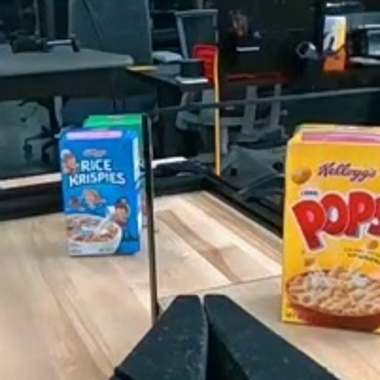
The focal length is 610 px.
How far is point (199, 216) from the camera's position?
0.74m

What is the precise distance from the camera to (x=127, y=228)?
623 mm

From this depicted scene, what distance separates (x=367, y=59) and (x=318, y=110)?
0.41 metres

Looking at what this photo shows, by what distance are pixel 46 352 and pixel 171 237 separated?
247mm

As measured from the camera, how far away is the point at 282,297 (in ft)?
1.34

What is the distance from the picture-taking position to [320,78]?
293.3 cm

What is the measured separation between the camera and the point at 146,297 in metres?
0.54

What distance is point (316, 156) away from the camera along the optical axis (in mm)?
378

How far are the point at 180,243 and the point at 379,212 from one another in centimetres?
30.8

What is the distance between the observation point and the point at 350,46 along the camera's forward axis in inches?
126.76

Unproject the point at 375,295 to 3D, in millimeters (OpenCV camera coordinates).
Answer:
(118, 68, 400)

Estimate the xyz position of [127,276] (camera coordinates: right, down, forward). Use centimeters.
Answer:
(-6.0, 8.3, 58.0)

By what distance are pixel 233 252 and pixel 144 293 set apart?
12.6cm

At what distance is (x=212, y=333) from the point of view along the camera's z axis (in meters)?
0.09

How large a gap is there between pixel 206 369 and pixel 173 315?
1.6cm

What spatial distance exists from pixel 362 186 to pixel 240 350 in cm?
31.6

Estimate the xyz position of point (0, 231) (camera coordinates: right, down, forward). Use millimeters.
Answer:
(-223, 49, 707)

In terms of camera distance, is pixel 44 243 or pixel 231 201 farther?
pixel 231 201

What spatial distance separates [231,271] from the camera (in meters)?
0.59
